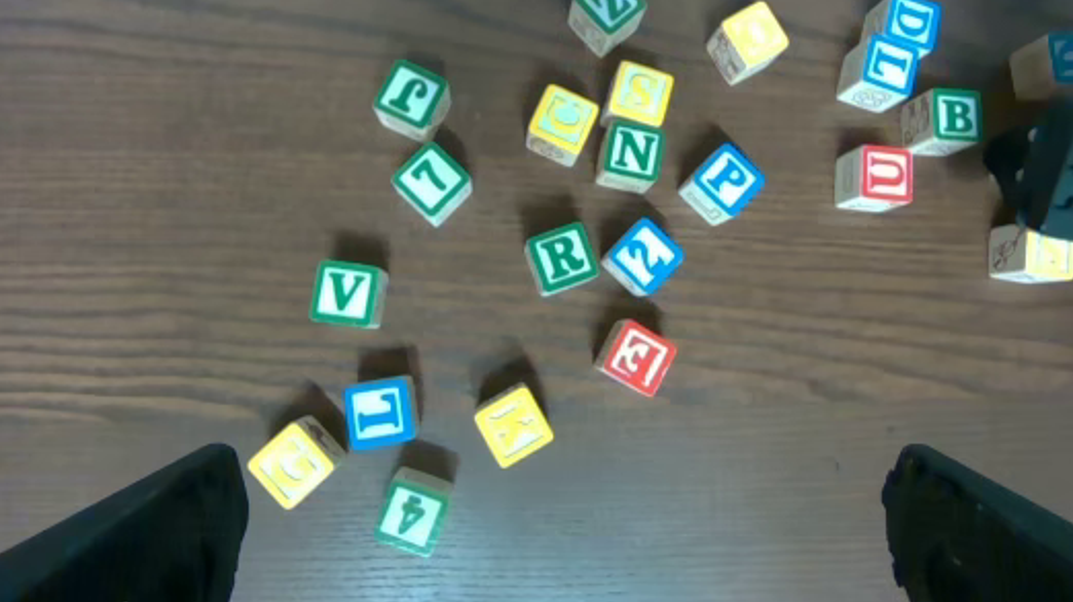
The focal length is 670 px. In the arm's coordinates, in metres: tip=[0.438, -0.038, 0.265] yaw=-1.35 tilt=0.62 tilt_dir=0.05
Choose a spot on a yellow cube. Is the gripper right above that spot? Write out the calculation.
Yellow cube: pixel (510, 422)
Where the gripper would land: (500, 392)
Gap right in the picture ≈ 0.006 m
Gap up in the picture ≈ -0.015 m
Picture right, in the arm's axes = (cos(yaw), sin(yaw)) = (cos(-1.35), sin(-1.35)) = (0.219, -0.976)
Picture up, in the arm's axes = (-sin(yaw), cos(yaw)) = (0.976, 0.219)
Move = gap right × picture right + gap up × picture up = 0.006 × (0.219, -0.976) + (-0.015) × (0.976, 0.219) = (-0.013, -0.009) m
Target = tip + move = (0.438, -0.038) + (-0.013, -0.009) = (0.425, -0.047) m
Distance to move = √((-0.013)² + (-0.009)²) = 0.016 m
Lined up (within 0.02 m)? 0.016 < 0.02, so yes
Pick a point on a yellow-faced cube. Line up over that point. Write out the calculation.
Yellow-faced cube: pixel (301, 455)
Where the gripper would land: (500, 392)
Gap right in the picture ≈ -0.094 m
Gap up in the picture ≈ -0.029 m
Picture right, in the arm's axes = (cos(yaw), sin(yaw)) = (cos(-1.35), sin(-1.35)) = (0.219, -0.976)
Picture up, in the arm's axes = (-sin(yaw), cos(yaw)) = (0.976, 0.219)
Move = gap right × picture right + gap up × picture up = -0.094 × (0.219, -0.976) + (-0.029) × (0.976, 0.219) = (-0.049, 0.085) m
Target = tip + move = (0.438, -0.038) + (-0.049, 0.085) = (0.389, 0.047) m
Distance to move = √((-0.049)² + 0.085²) = 0.098 m
Lined up to begin with (within 0.02 m)? 0.098 ≥ 0.02, so no
